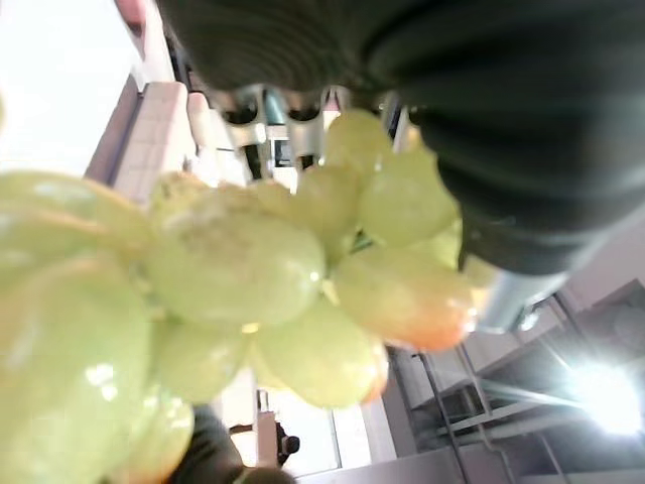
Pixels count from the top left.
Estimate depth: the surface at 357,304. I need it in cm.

8.4

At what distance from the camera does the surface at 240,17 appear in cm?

6.1

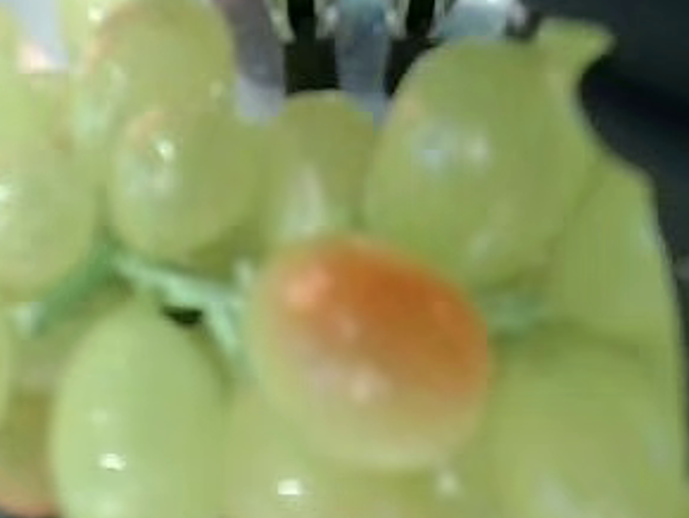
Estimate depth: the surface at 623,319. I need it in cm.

9.3

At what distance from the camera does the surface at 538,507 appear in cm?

9.1

